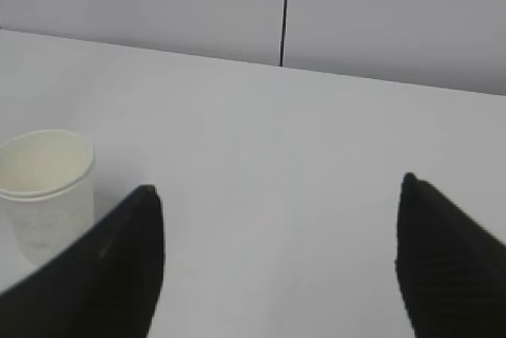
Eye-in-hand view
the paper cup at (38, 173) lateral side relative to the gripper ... left
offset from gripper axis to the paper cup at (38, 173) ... left: 7.1 inches, down: 5.4 inches
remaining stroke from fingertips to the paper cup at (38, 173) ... 9.7 inches
